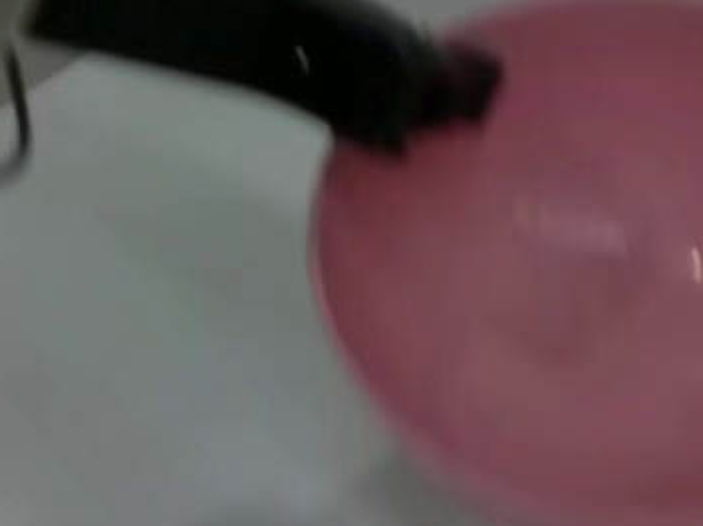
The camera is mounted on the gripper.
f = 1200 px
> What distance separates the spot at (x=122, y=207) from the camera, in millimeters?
564
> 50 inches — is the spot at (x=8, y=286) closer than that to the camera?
yes
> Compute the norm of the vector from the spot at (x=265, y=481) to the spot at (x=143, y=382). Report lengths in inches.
3.0
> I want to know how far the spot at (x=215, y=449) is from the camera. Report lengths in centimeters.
43.7
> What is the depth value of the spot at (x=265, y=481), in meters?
0.421
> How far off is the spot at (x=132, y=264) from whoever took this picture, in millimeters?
529
